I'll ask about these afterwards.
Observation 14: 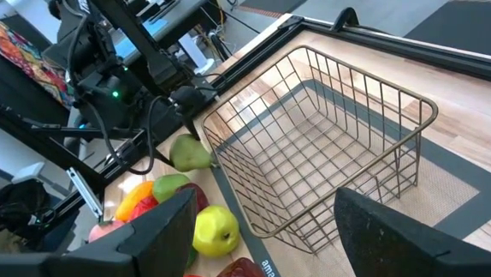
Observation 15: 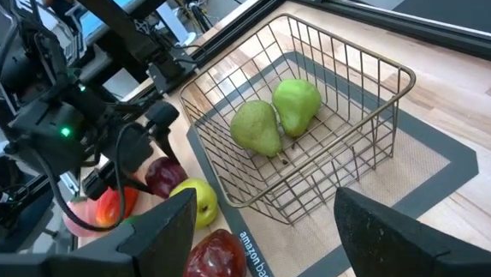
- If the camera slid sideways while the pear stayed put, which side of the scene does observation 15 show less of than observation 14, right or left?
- Right
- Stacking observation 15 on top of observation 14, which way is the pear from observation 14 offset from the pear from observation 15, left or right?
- Left
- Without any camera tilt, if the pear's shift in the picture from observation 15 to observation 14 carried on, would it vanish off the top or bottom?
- Bottom
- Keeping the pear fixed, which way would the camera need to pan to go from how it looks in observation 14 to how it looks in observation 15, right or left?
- Left
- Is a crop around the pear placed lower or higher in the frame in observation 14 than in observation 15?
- Lower
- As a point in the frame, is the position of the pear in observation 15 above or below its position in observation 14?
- Above
